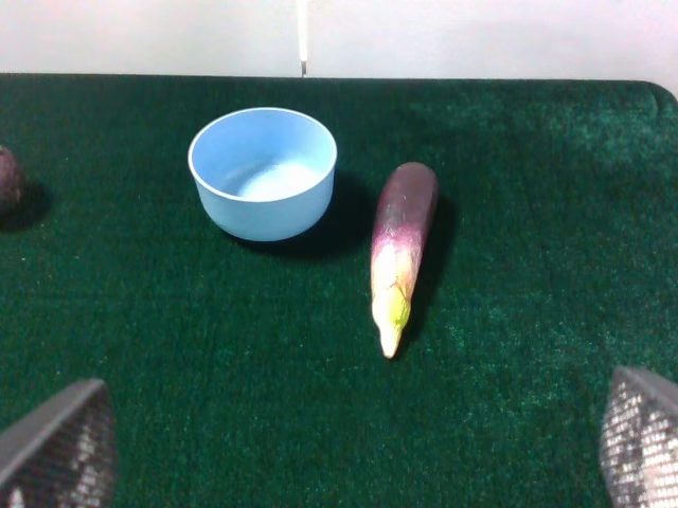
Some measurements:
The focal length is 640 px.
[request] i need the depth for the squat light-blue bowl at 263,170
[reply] About 54.7 centimetres.
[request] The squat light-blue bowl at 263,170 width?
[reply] Just about 10.6 centimetres.
